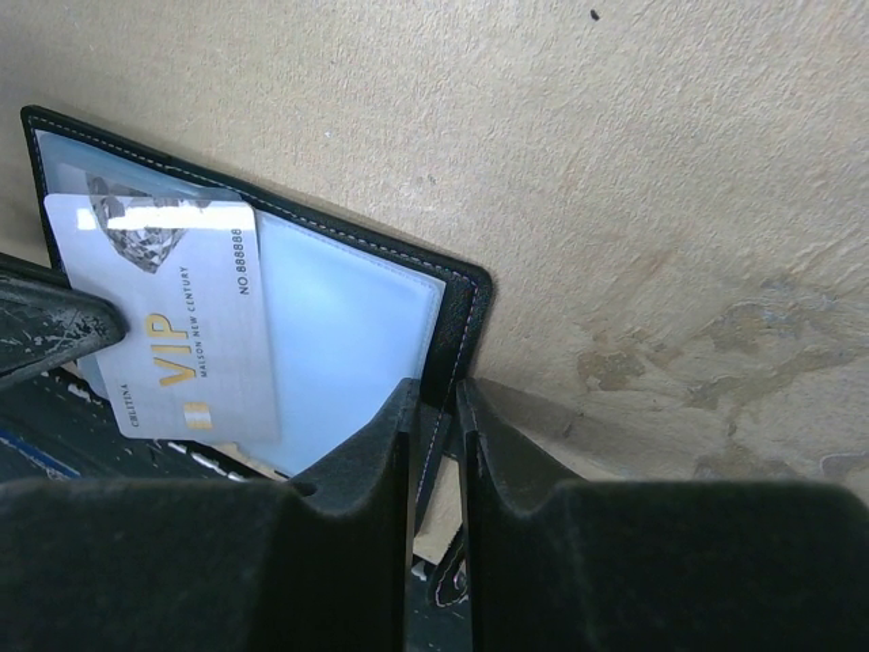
The arm's lateral step to align the jaws with the card holder located at column 370, row 309 is 1.9 centimeters left.
In the pointing direction, the distance still to close between the jaws and the white VIP credit card located at column 173, row 261 is 2.9 centimeters.
Seen from the wrist camera, the white VIP credit card located at column 173, row 261 is offset from the fingertips by 7.6 centimeters left.
From the lens, the card holder located at column 370, row 309 is about 14.5 centimeters away.
